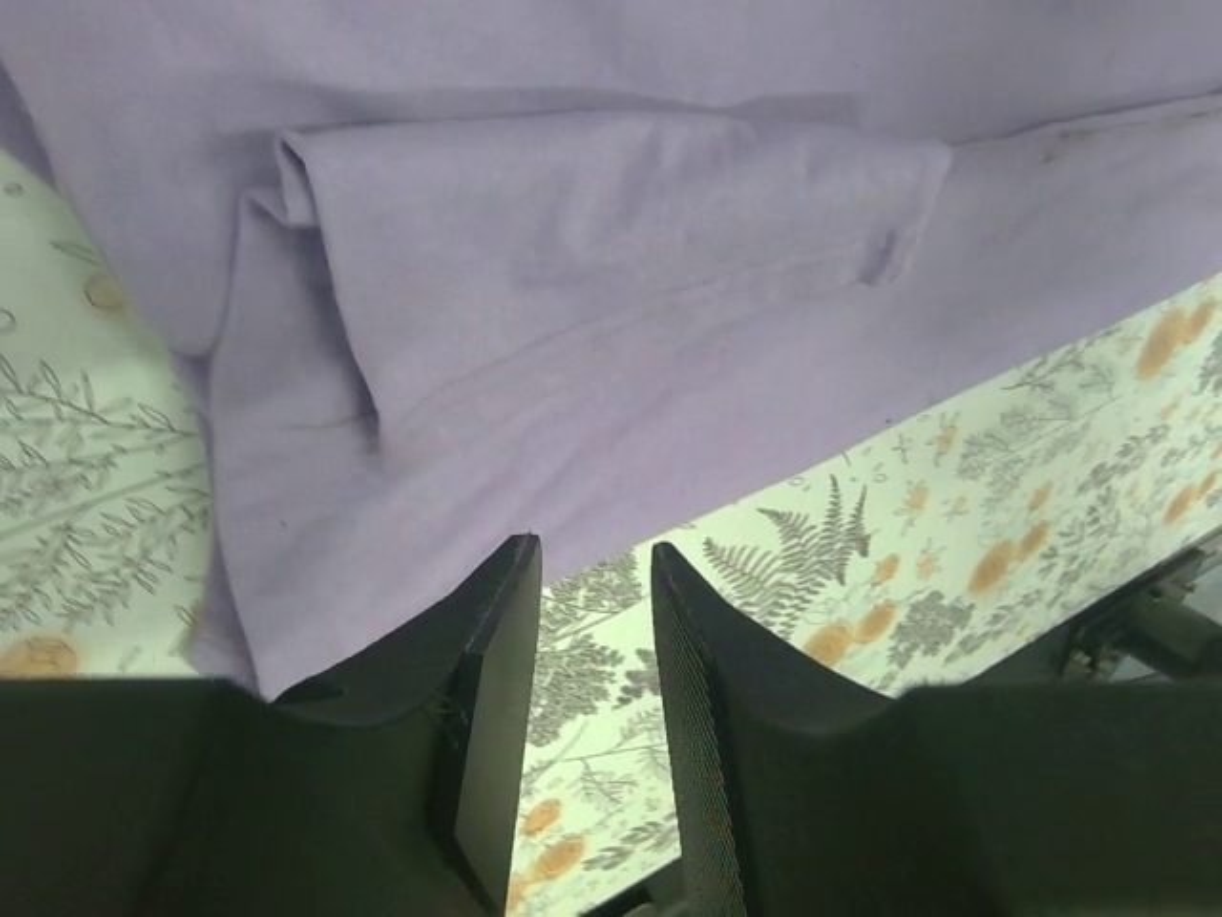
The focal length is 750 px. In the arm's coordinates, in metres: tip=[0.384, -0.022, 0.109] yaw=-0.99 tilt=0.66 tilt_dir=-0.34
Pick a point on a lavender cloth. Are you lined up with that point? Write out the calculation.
Lavender cloth: pixel (537, 266)
Going straight down, the gripper lands at: (439, 409)
Error right in the picture ≈ 0.030 m
Error up in the picture ≈ 0.037 m
Picture right, in the arm's axes = (cos(yaw), sin(yaw)) = (cos(-0.99), sin(-0.99)) = (0.549, -0.836)
Picture up, in the arm's axes = (-sin(yaw), cos(yaw)) = (0.836, 0.549)
Move = error right · picture right + error up · picture up = 0.030 · (0.549, -0.836) + 0.037 · (0.836, 0.549) = (0.047, -0.005) m
New position = tip + move = (0.384, -0.022) + (0.047, -0.005) = (0.431, -0.027) m
Distance to move = √(0.047² + (-0.005)²) = 0.047 m
Lined up (within 0.02 m)? 0.047 ≥ 0.02, so no
